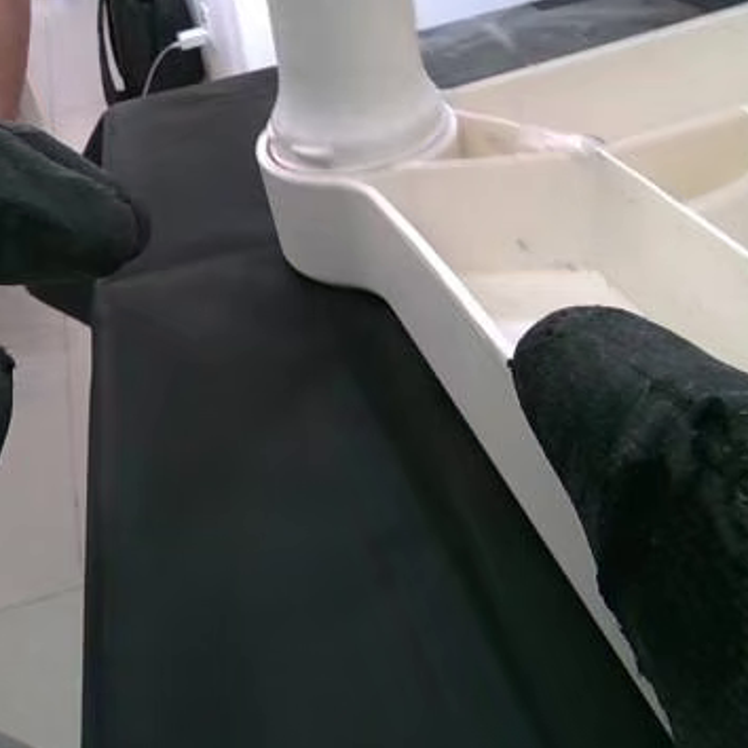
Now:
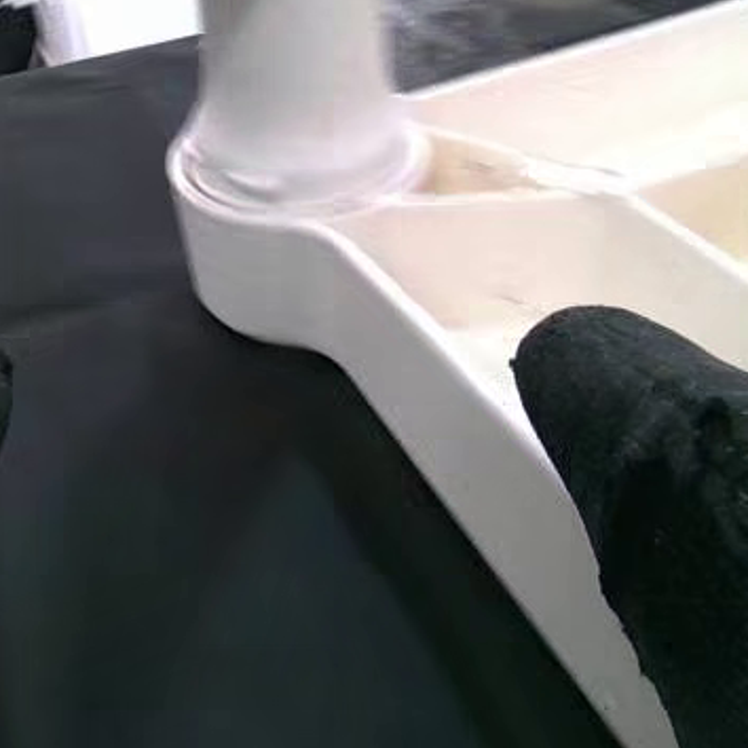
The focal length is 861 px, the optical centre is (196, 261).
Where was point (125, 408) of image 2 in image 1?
[213, 337]
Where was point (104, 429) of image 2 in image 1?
[195, 351]
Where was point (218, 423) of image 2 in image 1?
[284, 348]
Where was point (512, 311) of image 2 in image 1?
[528, 258]
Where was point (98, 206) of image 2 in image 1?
[213, 192]
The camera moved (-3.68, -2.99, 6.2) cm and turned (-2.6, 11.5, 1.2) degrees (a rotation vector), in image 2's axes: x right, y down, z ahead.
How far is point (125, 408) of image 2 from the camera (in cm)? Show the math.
Match in image 1: (213, 337)
Lens distortion: small
Corrected for the turn = (213, 337) rotated by (2.6, -11.5, -1.2) degrees = (40, 300)
Parallax in y = 300 - 408 = -108 px
Pixels from centre = 300 - 261 = 39 px
Depth = (focal length * move down - pixels from centre * move ahead) / parallax = (861 * (-2.99) - 39 * 6.2) / (-108) = (-2574.39 - 241.8) / (-108) = -2816.19 / (-108) = 26.1 cm
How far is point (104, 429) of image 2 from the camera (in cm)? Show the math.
Match in image 1: (195, 351)
Lens distortion: small
Corrected for the turn = (195, 351) rotated by (2.6, -11.5, -1.2) degrees = (22, 315)
Parallax in y = 315 - 429 = -114 px
Pixels from centre = 315 - 261 = 54 px
Depth = (focal length * move down - pixels from centre * move ahead) / parallax = (861 * (-2.99) - 54 * 6.2) / (-114) = (-2574.39 - 334.8) / (-114) = -2909.19 / (-114) = 25.5 cm
